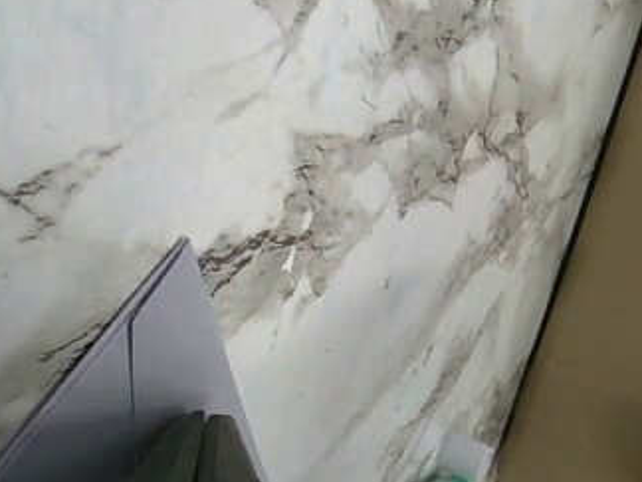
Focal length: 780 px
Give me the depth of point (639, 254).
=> Around 487 millimetres
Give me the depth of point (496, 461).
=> Around 551 millimetres
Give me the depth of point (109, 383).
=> Around 121 millimetres
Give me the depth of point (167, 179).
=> Around 121 millimetres
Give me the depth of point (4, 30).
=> Around 86 millimetres
